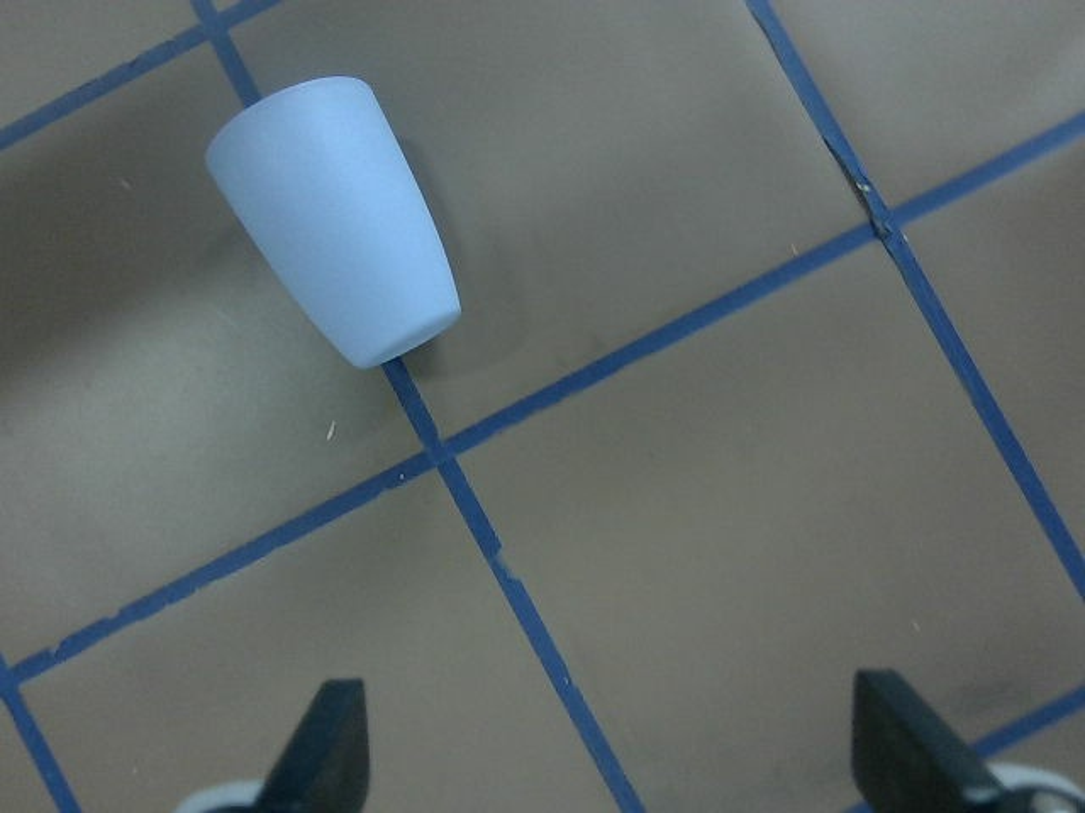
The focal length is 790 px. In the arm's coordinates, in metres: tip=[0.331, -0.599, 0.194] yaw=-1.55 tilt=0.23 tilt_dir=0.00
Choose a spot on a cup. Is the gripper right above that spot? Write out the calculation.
Cup: at (311, 170)
Where the gripper would land: (576, 586)
Offset right in the image: about -0.101 m
Offset up in the image: about 0.170 m
Image right, in the arm's axes = (cos(yaw), sin(yaw)) = (cos(-1.55), sin(-1.55)) = (0.021, -1.000)
Image up, in the arm's axes = (-sin(yaw), cos(yaw)) = (1.000, 0.021)
Move = offset right * image right + offset up * image up = -0.101 * (0.021, -1.000) + 0.170 * (1.000, 0.021) = (0.168, 0.105) m
Goal = tip + move = (0.331, -0.599) + (0.168, 0.105) = (0.499, -0.494) m
Length of the move = sqrt(0.168^2 + 0.105^2) = 0.198 m
Lined up (within 0.02 m)? 0.198 >= 0.02, so no
